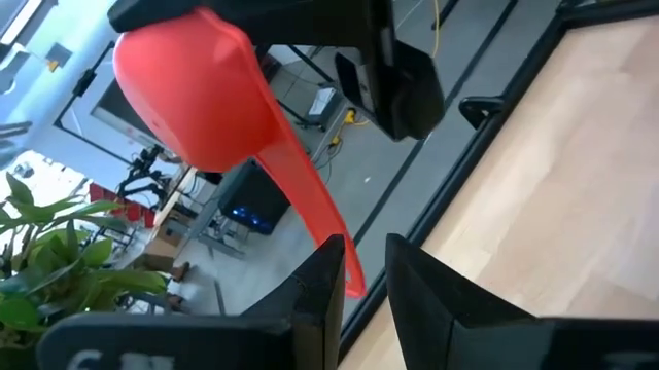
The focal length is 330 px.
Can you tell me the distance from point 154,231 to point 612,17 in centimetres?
365.1

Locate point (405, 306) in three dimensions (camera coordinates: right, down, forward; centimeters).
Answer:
(1.8, 3.0, 8.3)

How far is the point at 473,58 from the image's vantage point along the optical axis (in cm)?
205.1

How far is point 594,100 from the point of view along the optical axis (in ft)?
1.280

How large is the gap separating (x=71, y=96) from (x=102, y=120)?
35.5 cm

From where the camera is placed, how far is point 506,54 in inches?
72.89

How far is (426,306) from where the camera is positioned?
0.069 metres

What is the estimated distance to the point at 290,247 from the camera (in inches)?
102.09

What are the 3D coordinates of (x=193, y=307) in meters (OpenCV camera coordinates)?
(-1.444, 1.236, 3.432)

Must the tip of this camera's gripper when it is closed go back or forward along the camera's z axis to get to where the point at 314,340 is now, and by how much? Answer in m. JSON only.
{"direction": "back", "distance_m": 0.063}

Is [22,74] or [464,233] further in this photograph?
[22,74]

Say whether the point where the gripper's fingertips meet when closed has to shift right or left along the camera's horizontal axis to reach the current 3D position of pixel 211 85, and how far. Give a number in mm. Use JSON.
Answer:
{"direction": "left", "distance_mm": 52}

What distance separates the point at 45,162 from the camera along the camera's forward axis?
129.64 inches

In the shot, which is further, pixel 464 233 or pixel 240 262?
pixel 240 262

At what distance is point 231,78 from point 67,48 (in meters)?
4.143

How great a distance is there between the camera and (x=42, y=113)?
3.211 metres

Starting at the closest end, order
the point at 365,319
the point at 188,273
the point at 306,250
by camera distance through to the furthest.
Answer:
the point at 365,319, the point at 306,250, the point at 188,273

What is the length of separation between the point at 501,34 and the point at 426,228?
1996 mm

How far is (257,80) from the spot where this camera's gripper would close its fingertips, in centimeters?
6.7

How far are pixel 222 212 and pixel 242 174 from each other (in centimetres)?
39.1

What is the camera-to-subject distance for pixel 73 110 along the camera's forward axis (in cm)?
320.7

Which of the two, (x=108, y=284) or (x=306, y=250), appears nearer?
(x=108, y=284)

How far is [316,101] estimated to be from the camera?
10.758 ft

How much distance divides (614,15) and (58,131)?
4.208 meters

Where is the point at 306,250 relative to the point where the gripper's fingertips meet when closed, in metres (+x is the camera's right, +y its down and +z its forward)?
(-0.198, 0.424, 2.288)

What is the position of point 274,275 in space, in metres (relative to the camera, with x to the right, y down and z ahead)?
(-0.442, 0.664, 2.534)

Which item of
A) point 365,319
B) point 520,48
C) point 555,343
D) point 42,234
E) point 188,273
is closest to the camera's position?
point 555,343
